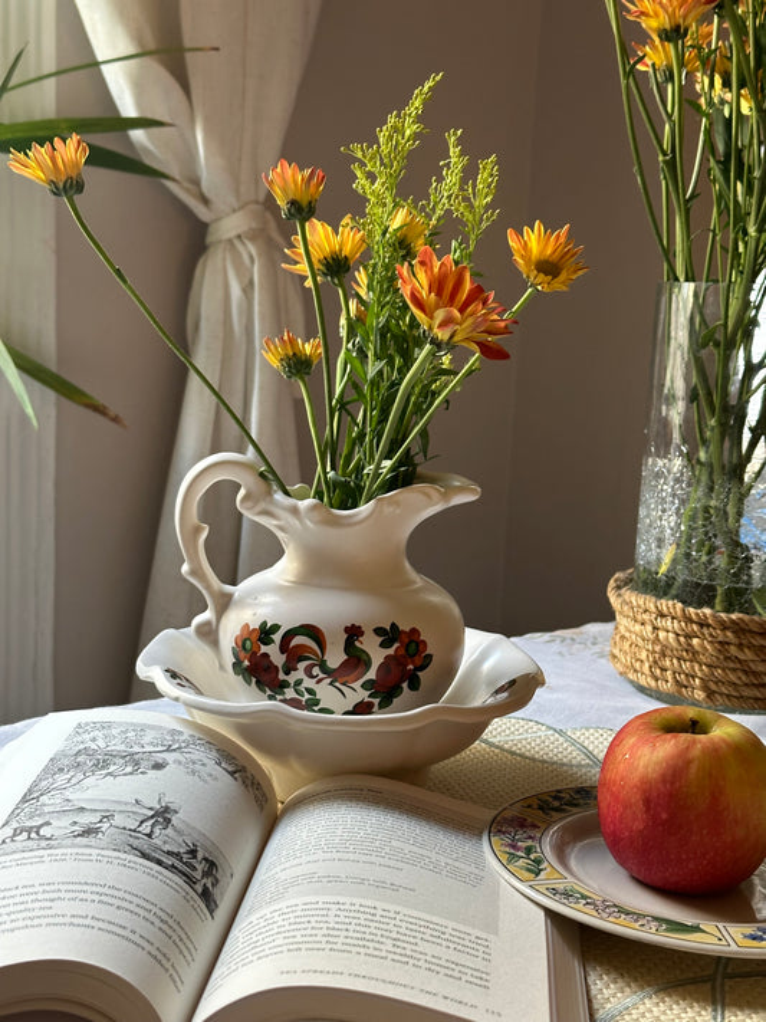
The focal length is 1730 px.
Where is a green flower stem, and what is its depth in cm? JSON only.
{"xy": [171, 341], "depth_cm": 96.7}
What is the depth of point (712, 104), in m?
1.170
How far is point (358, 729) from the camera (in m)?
0.932
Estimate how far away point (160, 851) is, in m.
0.839
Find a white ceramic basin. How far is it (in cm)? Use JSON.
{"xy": [344, 735], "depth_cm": 93.5}
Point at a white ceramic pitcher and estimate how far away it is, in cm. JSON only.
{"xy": [328, 595], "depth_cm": 98.7}
